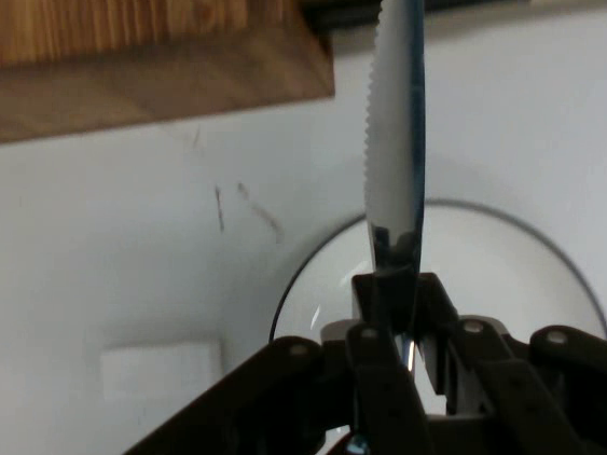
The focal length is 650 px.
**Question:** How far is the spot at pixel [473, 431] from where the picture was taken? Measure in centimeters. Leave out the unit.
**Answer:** 11.2

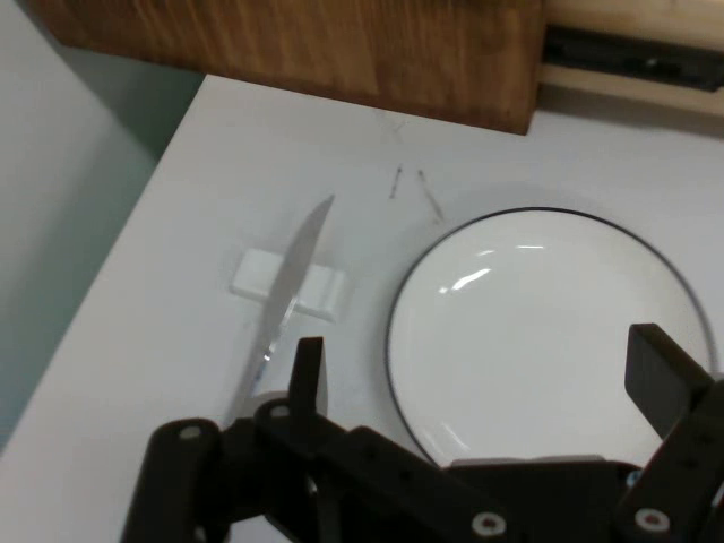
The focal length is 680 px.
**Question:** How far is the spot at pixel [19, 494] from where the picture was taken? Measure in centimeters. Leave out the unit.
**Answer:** 43.5

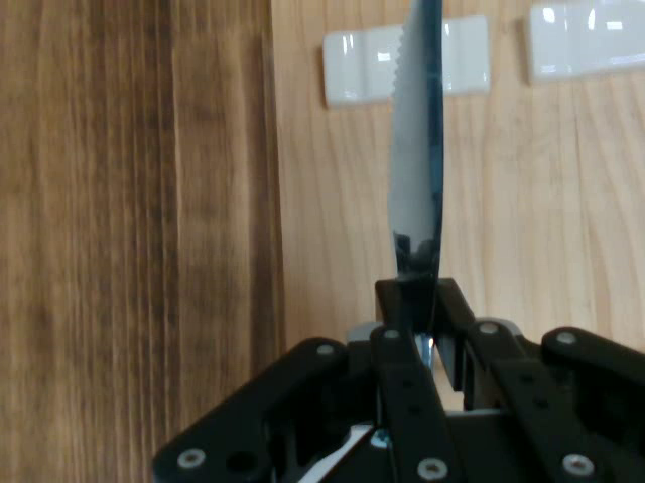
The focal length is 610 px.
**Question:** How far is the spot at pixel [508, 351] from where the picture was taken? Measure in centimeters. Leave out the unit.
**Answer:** 13.7

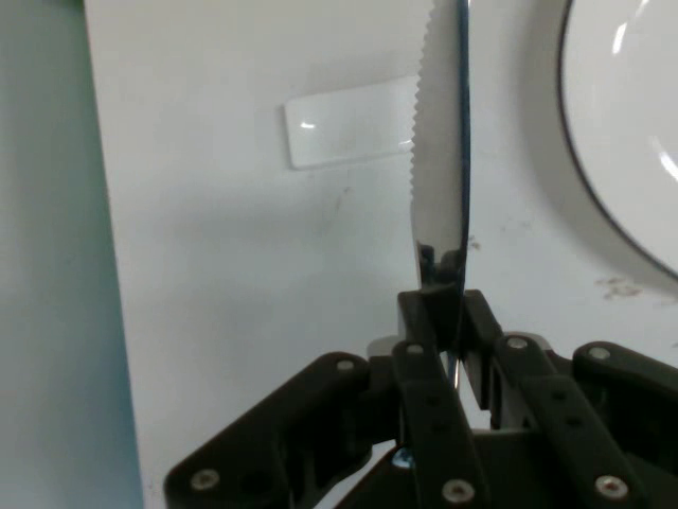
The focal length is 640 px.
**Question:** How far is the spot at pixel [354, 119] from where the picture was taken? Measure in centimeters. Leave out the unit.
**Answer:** 27.9

